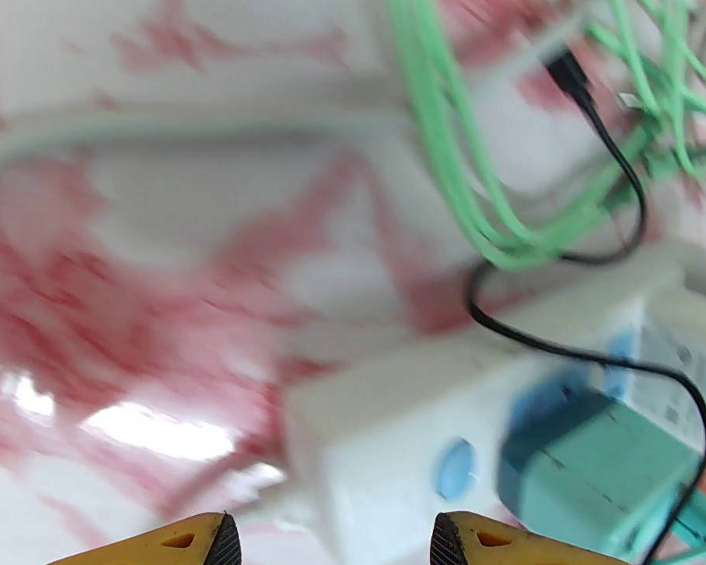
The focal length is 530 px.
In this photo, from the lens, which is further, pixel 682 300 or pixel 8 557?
pixel 682 300

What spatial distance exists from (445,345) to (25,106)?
0.384 ft

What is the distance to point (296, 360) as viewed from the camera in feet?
0.431

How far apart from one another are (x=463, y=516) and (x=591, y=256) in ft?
0.393

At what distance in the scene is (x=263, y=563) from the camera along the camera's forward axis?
0.481 feet

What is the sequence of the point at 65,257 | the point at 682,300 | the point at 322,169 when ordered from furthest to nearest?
the point at 682,300 → the point at 322,169 → the point at 65,257

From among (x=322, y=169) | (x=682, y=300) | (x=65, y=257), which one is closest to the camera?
(x=65, y=257)

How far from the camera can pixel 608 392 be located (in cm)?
14.9

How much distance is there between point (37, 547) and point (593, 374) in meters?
0.167

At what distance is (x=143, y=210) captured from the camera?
104 millimetres

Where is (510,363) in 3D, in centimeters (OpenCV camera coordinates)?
(3.9, 2.0, 12.7)

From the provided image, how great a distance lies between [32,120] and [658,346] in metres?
0.182

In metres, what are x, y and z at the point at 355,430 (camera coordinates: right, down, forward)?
(0.001, 0.032, 0.112)

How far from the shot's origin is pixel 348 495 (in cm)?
11.1

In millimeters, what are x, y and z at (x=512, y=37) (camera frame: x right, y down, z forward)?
(46, -70, 134)

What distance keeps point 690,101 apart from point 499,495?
5.60 inches

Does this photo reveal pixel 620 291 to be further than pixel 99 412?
Yes

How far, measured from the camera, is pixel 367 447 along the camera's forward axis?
111 mm

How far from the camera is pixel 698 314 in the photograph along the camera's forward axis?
0.456ft

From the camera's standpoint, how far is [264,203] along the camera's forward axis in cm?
11.6

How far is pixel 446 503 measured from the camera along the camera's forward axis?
0.413 ft

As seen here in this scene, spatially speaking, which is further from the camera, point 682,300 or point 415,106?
point 682,300

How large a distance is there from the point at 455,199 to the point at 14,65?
0.105 meters
